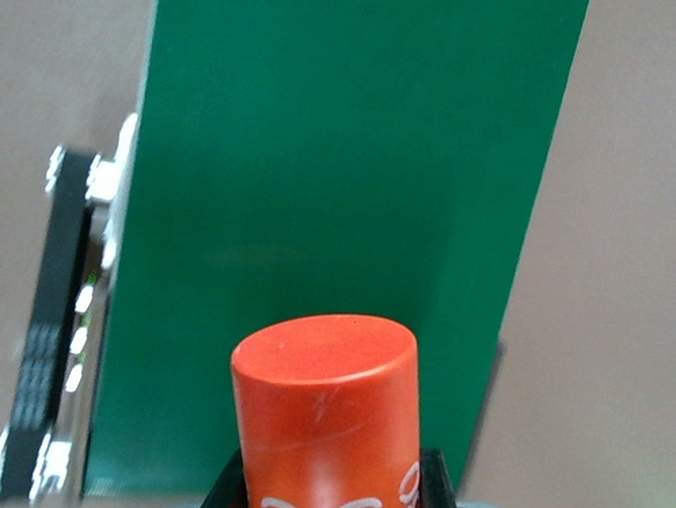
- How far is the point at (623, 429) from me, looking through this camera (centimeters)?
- Maybe 34.1 cm.
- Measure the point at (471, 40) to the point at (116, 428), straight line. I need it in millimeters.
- Roughly 186 mm.
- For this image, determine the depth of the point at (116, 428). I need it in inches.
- Estimated at 7.3 in.
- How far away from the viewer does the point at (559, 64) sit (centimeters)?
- 19.7 cm, roughly.
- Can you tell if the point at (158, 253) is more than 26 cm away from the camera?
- No
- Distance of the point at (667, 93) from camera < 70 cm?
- Yes
